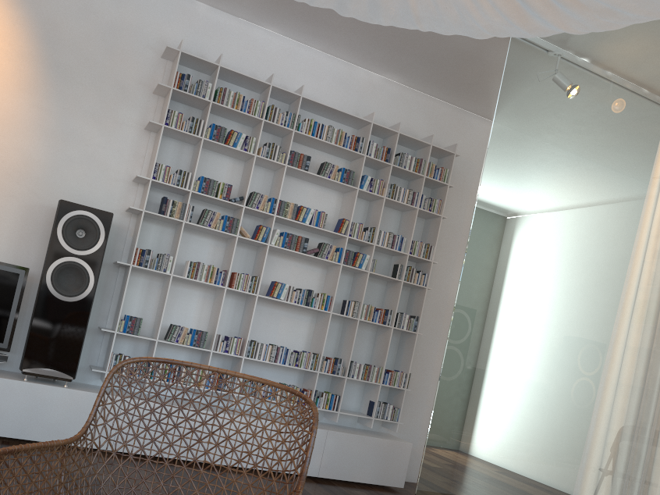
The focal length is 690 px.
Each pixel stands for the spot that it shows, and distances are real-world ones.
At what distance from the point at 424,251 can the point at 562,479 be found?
3.05 meters

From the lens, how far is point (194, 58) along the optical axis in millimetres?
4304

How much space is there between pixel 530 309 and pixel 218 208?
2.74m

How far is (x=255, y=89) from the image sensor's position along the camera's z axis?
458 cm

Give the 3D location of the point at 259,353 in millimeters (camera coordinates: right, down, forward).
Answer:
(-448, 670, 4348)

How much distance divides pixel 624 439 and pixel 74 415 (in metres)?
3.03

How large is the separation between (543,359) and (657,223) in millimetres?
515

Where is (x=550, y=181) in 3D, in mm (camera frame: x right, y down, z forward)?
(714, -212, 2249)

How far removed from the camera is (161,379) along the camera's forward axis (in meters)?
2.13

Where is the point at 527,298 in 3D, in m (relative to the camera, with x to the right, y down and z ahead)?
(0.63, 0.16, 2.19)

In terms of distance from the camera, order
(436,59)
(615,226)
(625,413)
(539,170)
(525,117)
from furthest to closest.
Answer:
(436,59) > (525,117) > (539,170) > (615,226) > (625,413)

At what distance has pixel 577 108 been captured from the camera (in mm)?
2223

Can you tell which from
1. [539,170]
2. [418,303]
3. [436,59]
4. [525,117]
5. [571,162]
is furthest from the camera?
[418,303]

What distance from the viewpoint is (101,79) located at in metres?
4.27

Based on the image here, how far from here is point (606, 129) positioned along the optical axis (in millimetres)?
2074

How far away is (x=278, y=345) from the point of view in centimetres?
461

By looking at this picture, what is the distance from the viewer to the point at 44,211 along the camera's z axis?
13.5ft

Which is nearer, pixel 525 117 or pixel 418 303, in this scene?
pixel 525 117

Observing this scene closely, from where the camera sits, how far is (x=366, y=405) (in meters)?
4.74

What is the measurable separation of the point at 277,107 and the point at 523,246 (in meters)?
2.75

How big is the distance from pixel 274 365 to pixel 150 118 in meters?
1.75

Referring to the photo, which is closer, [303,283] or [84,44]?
[84,44]

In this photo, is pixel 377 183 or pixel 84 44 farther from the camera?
pixel 377 183
